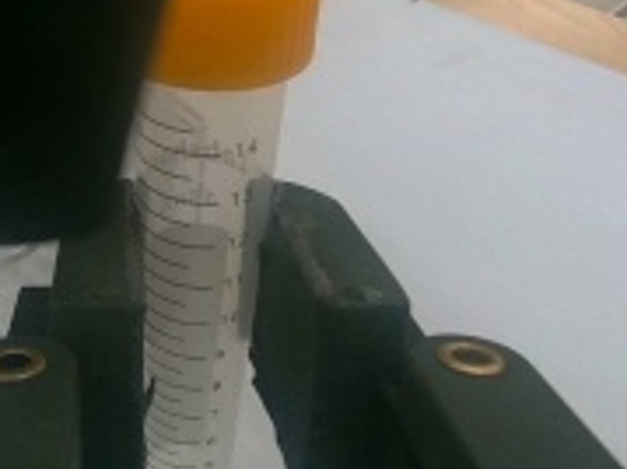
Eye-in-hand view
[INFO] pixel (478, 33) distance from lens (centimetres): 42.6
[INFO] closer: pixel (439, 295) or pixel (443, 362): pixel (443, 362)
[INFO] pixel (555, 57) distance from viewpoint (centimetres): 41.5
